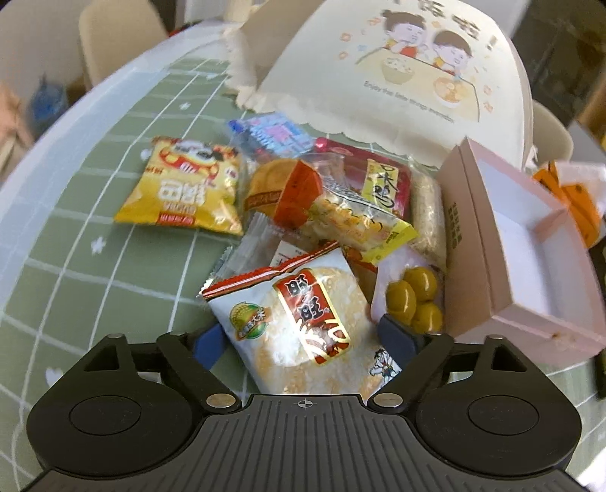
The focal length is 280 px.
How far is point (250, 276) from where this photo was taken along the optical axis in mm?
138

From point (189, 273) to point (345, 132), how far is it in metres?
0.23

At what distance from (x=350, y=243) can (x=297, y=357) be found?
0.249ft

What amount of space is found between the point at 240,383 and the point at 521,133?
42.0 centimetres

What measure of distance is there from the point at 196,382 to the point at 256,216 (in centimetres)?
14.0

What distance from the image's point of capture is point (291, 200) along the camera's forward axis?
0.563ft

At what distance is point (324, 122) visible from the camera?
0.987 feet

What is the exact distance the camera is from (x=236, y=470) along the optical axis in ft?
0.13

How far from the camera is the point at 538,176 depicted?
31.7 cm

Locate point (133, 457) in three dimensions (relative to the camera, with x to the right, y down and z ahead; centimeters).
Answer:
(-3.3, 4.0, 3.6)

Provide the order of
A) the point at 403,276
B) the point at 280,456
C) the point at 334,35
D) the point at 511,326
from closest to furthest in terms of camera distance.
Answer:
the point at 280,456
the point at 511,326
the point at 403,276
the point at 334,35

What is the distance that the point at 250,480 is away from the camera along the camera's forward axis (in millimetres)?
37

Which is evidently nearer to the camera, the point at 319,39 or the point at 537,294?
the point at 537,294

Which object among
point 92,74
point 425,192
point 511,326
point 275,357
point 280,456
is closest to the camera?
point 280,456

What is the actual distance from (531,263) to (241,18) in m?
0.85

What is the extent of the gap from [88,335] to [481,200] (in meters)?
0.30

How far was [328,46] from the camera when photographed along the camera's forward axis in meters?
0.27

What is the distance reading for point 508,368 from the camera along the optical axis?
0.07m

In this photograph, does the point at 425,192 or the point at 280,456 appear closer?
the point at 280,456

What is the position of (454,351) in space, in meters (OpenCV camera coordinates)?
(0.051, 0.034, 0.082)

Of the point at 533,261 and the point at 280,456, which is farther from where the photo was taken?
the point at 533,261

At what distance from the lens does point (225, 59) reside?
37.6cm

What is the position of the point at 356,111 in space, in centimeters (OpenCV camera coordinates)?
(6.1, -16.1, 29.8)
